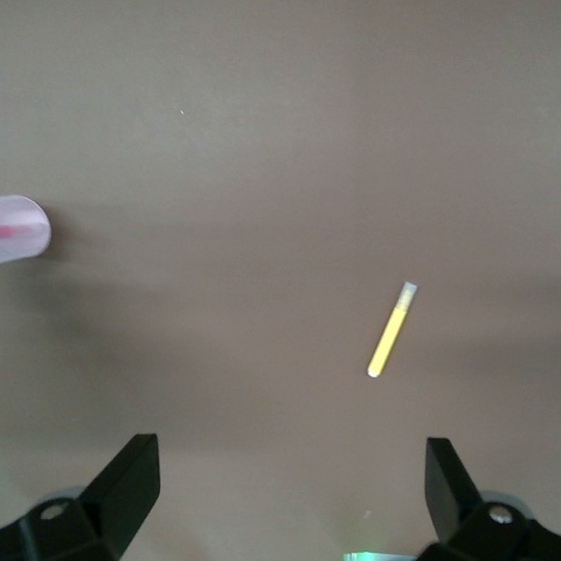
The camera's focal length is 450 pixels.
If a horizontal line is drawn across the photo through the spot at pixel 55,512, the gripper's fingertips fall above it.
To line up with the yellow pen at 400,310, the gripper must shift right.
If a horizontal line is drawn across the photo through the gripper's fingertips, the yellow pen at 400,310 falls above it.
